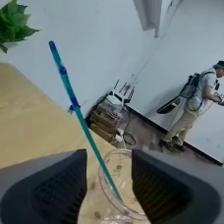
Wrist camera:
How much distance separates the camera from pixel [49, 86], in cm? Roughly 72.4 cm from the viewpoint.
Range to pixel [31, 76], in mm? Estimated at 554 mm.
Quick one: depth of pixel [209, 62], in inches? Close to 94.0 in.
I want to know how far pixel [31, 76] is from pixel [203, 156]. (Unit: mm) Roughly 3476 mm.
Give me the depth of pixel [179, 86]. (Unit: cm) I'd estimate 266.1 cm.
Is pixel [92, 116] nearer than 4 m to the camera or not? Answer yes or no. Yes.
